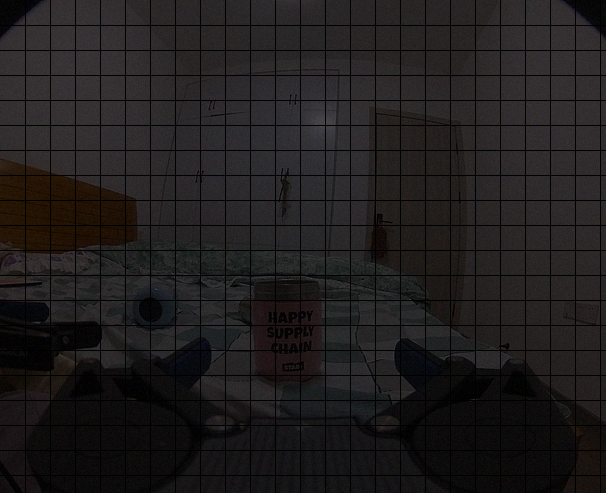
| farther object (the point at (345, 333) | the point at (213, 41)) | The point at (213, 41). |
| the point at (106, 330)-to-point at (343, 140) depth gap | 6.6 feet. |
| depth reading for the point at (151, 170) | 7.6 feet. |
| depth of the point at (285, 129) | 7.8 feet. |
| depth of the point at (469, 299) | 7.0 feet. |
